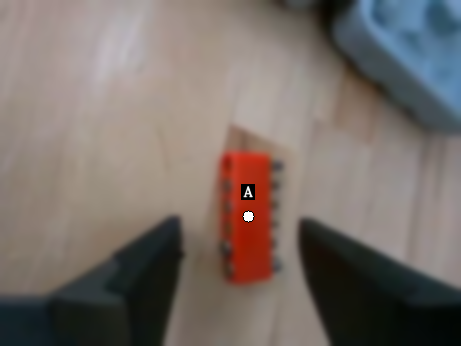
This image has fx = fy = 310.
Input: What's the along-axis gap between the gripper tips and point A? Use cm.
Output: 0.5
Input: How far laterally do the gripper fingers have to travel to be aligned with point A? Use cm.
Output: 0.4 right
